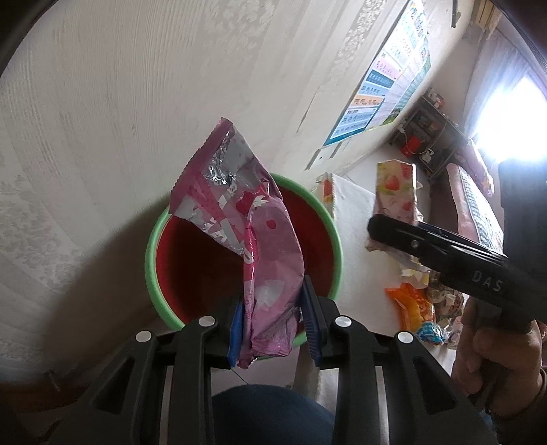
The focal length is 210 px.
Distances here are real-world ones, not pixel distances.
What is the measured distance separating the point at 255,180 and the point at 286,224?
0.032 meters

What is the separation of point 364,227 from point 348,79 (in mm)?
332

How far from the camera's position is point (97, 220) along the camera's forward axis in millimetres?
182

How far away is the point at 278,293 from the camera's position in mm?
108

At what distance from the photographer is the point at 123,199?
0.654 feet

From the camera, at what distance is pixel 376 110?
27.98 inches

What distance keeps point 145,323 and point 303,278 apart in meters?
0.635

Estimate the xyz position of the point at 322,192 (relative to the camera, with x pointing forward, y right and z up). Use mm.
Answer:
(403, 96, 74)

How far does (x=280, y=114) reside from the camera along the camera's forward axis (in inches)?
12.30

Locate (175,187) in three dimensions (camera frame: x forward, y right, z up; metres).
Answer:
(0.135, -0.069, 0.031)

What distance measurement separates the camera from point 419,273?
281mm

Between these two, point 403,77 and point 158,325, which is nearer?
point 158,325

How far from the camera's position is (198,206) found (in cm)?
13.2

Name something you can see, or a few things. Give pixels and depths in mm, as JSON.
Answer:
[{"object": "red bin", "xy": [178, 260], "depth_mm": 297}, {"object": "pink foil wrapper", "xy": [267, 253], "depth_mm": 116}]

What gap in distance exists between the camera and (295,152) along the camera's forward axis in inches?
19.07

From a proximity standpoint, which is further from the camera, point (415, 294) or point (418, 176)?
point (418, 176)

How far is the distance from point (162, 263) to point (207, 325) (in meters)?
0.197

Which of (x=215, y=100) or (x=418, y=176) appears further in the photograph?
(x=418, y=176)
